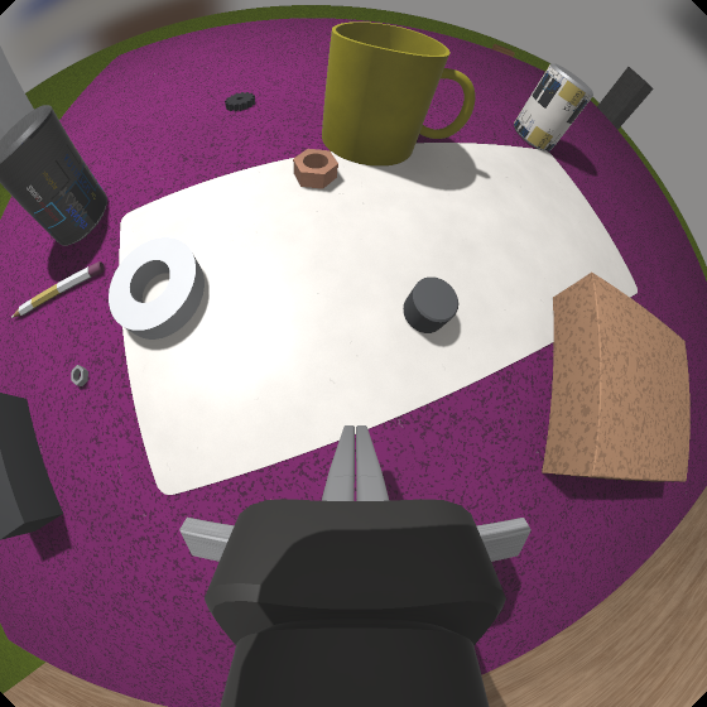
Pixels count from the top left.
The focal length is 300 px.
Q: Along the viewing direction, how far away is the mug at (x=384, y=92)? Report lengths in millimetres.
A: 162 mm
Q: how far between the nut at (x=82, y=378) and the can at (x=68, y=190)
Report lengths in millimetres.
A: 150 mm
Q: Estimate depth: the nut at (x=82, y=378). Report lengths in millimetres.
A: 154 mm
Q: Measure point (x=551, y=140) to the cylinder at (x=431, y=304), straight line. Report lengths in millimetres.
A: 348 mm
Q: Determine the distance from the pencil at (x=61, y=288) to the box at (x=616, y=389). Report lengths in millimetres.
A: 429 mm
